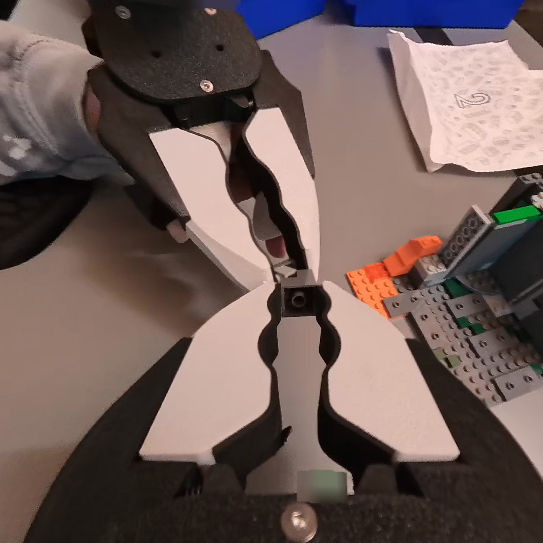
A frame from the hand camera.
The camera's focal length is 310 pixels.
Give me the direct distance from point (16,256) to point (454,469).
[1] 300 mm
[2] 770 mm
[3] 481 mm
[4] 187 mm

[1] 300 mm

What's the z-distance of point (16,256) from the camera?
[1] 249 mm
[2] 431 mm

[1] 249 mm

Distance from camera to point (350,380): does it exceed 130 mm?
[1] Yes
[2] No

[2] No

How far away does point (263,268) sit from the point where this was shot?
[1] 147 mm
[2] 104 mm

[1] 147 mm

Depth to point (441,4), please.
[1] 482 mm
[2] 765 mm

[1] 482 mm

